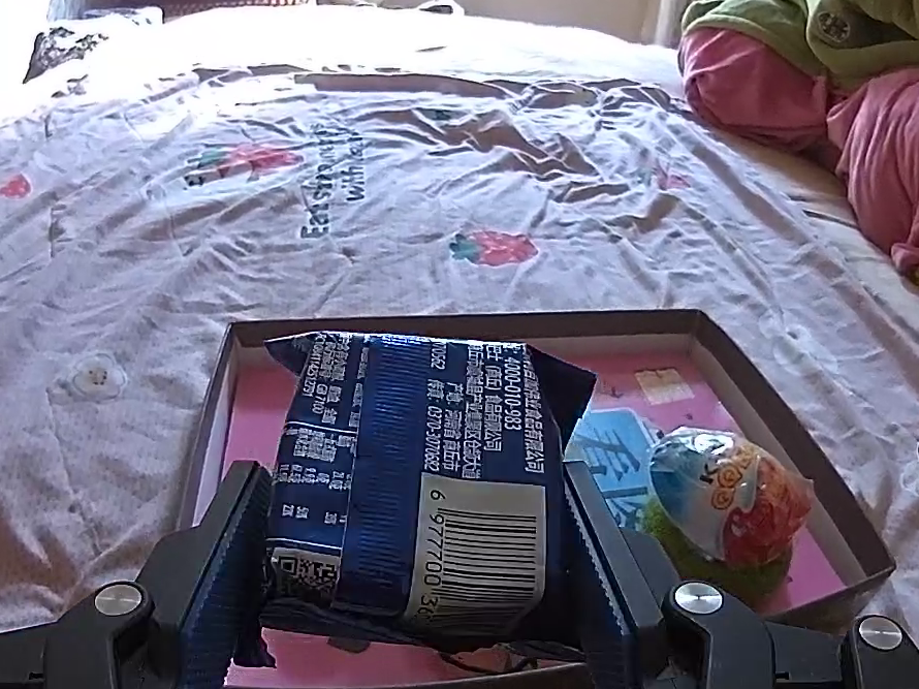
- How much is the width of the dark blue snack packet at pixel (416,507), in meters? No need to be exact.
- 0.05 m, roughly.
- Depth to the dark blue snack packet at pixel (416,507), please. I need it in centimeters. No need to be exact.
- It's 10 cm away.
